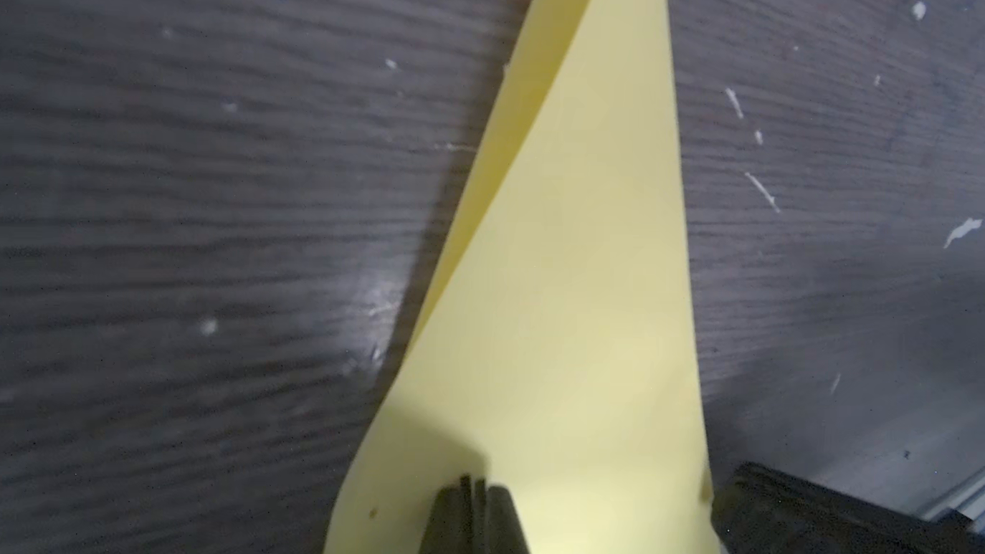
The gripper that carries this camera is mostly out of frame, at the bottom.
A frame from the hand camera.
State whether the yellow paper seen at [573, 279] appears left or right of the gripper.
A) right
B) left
A)
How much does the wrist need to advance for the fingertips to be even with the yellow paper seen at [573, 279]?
13mm
